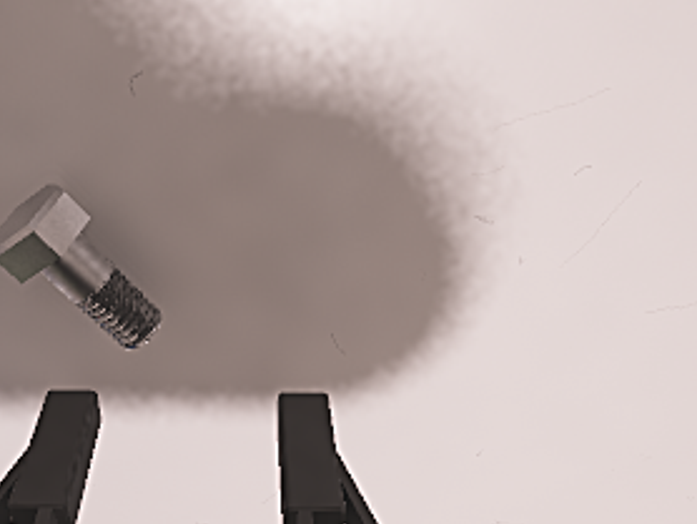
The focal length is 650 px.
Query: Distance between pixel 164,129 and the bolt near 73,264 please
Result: 1.1 in
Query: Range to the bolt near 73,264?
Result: 4.0 in
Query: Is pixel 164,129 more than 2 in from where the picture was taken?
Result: Yes
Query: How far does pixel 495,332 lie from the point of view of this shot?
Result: 5.5 in
